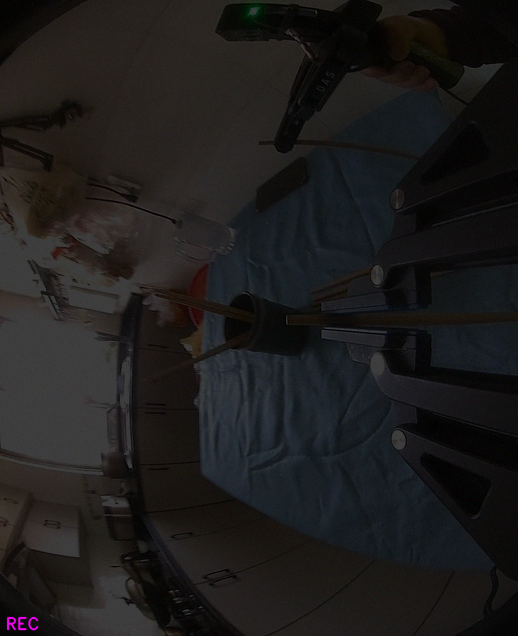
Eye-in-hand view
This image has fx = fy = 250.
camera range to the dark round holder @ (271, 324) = 12.6 in
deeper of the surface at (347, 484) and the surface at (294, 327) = The surface at (294, 327)
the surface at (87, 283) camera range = 42.3 in
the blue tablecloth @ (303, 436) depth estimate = 12.9 in
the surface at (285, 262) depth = 17.2 in
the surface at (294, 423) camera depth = 13.6 in
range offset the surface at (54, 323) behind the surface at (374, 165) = 43.3 in
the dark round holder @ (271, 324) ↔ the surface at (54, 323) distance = 77.9 in
